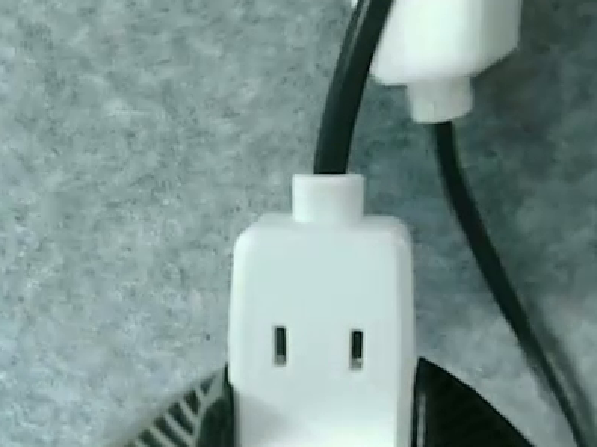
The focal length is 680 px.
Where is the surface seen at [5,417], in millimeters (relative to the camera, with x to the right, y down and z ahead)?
(-95, 63, 223)

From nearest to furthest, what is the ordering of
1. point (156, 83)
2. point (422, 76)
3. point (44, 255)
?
1. point (422, 76)
2. point (156, 83)
3. point (44, 255)

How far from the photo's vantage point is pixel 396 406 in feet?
0.371

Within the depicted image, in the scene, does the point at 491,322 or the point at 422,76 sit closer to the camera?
the point at 422,76

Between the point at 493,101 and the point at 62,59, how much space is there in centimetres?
10.6

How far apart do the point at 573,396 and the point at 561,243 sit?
32 millimetres

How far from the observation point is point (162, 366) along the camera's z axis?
186mm

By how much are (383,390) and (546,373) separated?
0.139 ft

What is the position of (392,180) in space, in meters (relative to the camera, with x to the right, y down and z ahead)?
(0.020, -0.009, 0.143)

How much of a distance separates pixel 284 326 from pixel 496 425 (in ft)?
0.125

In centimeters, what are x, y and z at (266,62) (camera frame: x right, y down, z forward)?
(-0.7, -3.4, 14.9)

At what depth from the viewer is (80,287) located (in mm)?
192

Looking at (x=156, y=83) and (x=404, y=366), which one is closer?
(x=404, y=366)

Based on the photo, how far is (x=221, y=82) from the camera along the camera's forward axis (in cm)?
15.5

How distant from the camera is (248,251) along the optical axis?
0.381ft

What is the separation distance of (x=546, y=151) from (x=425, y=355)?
51 mm

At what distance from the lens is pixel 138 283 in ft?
0.599

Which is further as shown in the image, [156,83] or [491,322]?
[156,83]

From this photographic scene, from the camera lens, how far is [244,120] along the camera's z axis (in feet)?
0.510

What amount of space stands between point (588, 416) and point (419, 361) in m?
0.040

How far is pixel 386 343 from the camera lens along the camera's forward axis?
113 millimetres

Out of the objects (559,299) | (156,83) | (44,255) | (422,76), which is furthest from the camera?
(44,255)

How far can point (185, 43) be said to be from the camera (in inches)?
6.18
